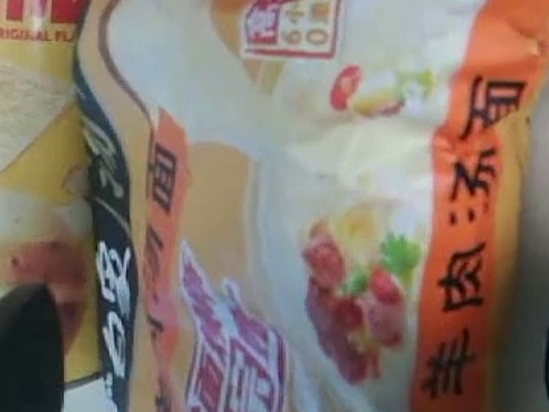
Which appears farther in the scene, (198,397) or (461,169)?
(198,397)

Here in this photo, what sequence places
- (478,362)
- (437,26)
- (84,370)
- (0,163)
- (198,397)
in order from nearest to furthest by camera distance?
(437,26), (478,362), (198,397), (0,163), (84,370)

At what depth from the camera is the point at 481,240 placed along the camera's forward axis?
0.374 feet

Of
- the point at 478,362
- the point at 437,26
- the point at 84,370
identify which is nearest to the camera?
the point at 437,26

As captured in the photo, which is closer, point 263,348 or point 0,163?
point 263,348

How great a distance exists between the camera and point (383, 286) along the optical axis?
111 mm

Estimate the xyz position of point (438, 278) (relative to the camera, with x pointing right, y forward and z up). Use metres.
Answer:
(0.025, 0.113, -0.011)

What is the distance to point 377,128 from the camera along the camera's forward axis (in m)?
0.105

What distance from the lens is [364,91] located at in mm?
104

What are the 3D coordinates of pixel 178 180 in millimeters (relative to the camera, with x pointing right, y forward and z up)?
(-19, 146, 5)

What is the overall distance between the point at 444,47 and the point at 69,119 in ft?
0.487

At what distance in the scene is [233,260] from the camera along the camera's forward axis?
0.426 feet

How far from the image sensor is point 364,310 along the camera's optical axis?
4.44 inches

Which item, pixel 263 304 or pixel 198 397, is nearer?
pixel 263 304

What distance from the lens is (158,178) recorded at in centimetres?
15.6

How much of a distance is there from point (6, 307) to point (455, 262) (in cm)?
6.4

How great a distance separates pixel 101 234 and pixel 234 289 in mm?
100

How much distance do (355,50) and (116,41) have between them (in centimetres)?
7.3

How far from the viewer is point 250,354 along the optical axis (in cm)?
13.5

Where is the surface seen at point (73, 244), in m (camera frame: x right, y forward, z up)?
(-0.062, 0.238, -0.011)

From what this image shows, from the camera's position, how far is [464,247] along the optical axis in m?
0.113
